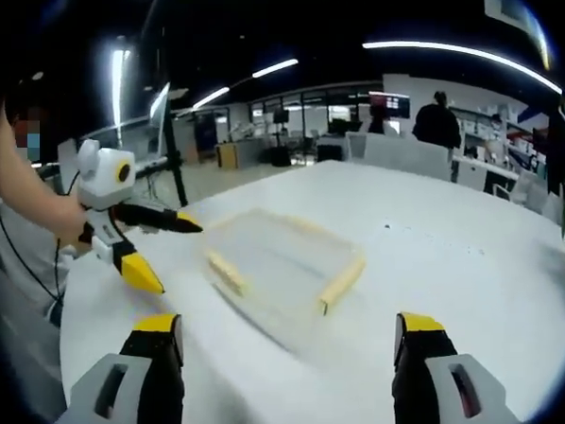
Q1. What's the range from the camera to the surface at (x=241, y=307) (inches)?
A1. 8.4 in

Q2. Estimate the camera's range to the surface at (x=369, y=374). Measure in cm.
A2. 11.9 cm

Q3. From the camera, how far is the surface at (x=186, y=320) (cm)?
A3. 19.0 cm

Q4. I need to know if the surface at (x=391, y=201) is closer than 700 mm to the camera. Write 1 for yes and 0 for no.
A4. 1

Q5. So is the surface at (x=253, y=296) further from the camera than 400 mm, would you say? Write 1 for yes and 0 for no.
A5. 0

